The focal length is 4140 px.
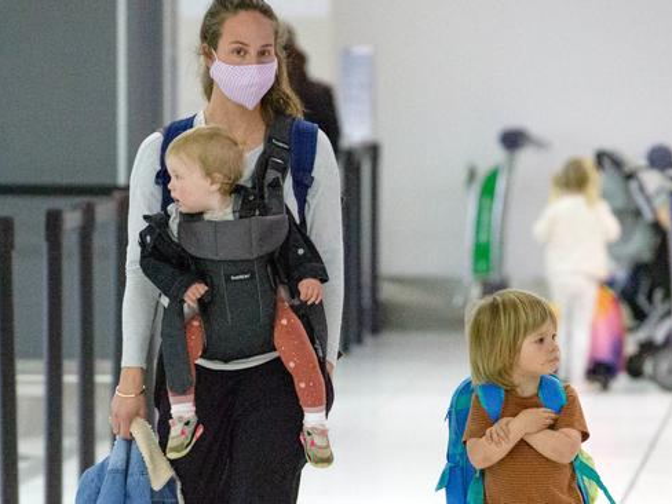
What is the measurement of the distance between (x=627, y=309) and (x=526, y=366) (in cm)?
1858

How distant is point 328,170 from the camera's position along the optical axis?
8203 millimetres

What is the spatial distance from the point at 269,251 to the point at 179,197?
21 cm

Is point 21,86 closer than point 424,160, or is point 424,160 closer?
point 21,86

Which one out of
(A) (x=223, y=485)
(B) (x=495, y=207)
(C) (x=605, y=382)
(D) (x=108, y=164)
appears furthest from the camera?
(B) (x=495, y=207)

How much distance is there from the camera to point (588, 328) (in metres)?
24.1

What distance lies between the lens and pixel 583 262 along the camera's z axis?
24180 mm

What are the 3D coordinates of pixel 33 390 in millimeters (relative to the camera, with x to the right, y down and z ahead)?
(-1434, 657, 19648)

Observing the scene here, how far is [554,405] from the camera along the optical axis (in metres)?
8.52

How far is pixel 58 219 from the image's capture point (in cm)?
1443

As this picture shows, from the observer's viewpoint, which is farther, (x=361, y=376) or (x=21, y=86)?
(x=361, y=376)

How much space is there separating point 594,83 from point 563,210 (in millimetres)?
8510

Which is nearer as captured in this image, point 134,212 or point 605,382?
point 134,212

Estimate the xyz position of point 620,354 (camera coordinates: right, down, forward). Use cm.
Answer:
(166, 60, 2421)

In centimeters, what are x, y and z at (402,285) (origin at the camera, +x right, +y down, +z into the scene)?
(53, 27, 3319)

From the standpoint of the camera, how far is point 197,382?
8100mm

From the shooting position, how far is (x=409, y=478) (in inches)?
674

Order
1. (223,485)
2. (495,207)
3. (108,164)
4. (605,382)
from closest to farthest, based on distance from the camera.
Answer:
(223,485) → (108,164) → (605,382) → (495,207)

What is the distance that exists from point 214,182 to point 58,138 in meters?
12.3

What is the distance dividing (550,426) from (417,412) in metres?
13.2

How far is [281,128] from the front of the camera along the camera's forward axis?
8125mm

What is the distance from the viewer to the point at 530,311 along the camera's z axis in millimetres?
8432

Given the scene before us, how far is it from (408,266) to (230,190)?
25.4 metres
